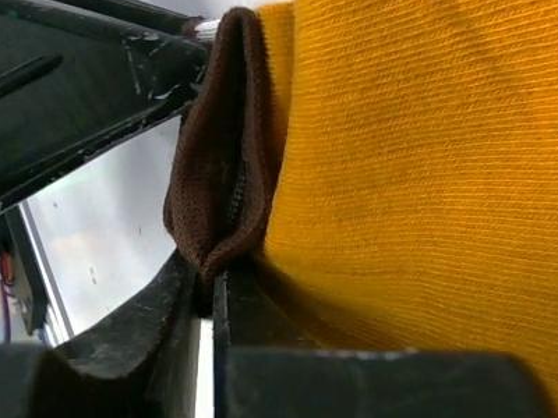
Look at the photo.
The dark-brown cuff located at (218, 156) is not as close as the sock located at (445, 128) to which side edge of the photo, right or left? -> right
Which side of the sock located at (445, 128), right or left from the camera's view, can a gripper come in from sideways with no risk of bumping the dark-brown cuff located at (218, 156)? -> right
